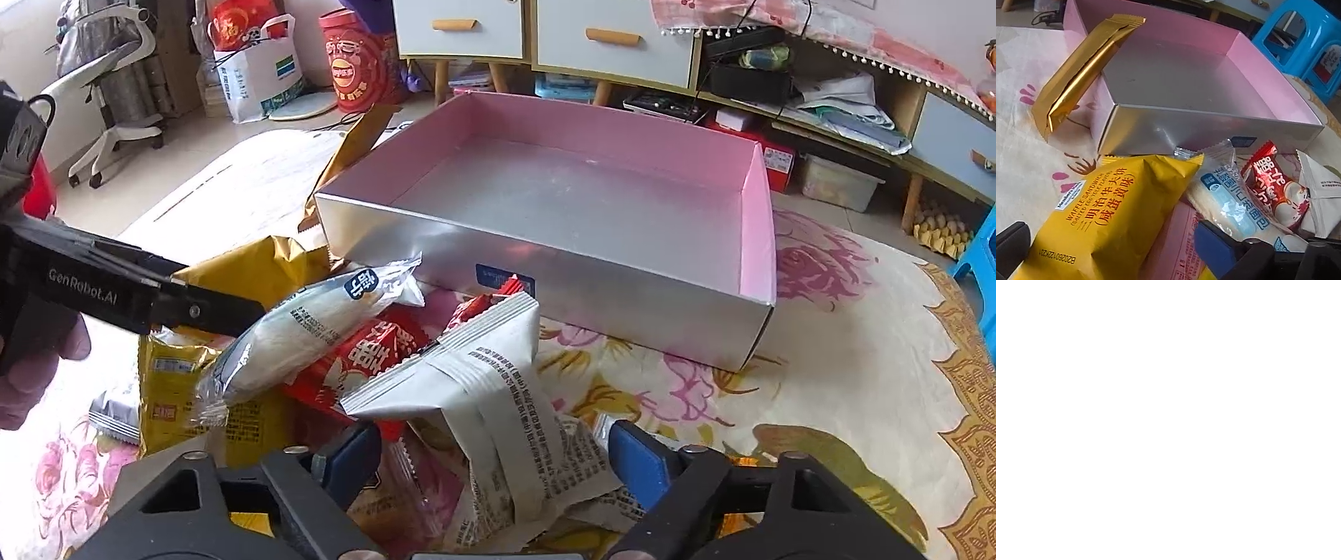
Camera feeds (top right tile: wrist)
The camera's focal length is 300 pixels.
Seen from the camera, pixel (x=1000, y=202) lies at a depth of 15.5 cm.
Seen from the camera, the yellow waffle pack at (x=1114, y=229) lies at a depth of 12.1 cm.
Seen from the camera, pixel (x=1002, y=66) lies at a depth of 23.4 cm.
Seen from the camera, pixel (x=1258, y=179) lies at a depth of 22.8 cm.
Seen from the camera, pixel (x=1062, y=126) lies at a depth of 21.6 cm.
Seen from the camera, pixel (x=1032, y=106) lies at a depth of 21.7 cm.
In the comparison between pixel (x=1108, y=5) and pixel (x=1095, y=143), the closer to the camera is pixel (x=1095, y=143).
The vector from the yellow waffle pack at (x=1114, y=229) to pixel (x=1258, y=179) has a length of 14.2 cm.
